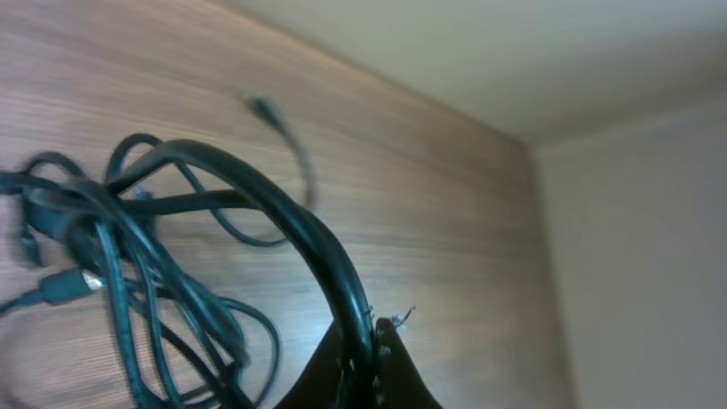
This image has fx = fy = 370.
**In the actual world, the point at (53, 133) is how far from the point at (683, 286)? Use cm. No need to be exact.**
91

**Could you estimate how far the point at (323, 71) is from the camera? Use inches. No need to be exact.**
17

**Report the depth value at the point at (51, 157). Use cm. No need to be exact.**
24

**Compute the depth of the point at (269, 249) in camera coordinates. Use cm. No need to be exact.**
34

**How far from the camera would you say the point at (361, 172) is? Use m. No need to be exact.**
0.45

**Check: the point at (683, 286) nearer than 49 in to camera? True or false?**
True

